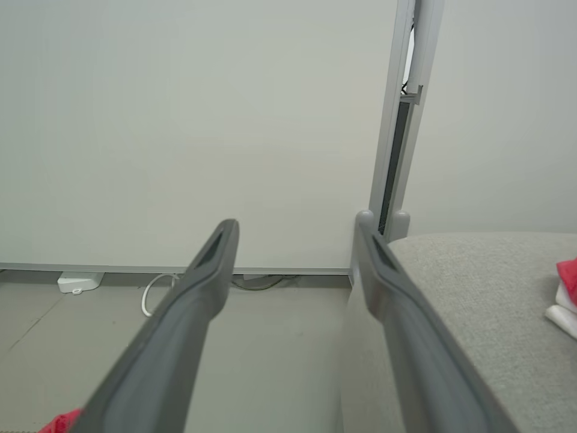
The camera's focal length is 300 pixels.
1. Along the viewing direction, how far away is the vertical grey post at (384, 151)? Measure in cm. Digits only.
59.4
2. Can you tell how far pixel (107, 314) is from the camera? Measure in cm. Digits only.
70.3
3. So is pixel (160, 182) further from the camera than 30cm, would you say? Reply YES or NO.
YES
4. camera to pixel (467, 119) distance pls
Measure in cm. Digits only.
55.7
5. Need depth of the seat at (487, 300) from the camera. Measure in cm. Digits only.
24.4
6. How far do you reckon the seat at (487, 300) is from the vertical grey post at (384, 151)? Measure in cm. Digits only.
40.6
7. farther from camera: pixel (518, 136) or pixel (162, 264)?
pixel (162, 264)
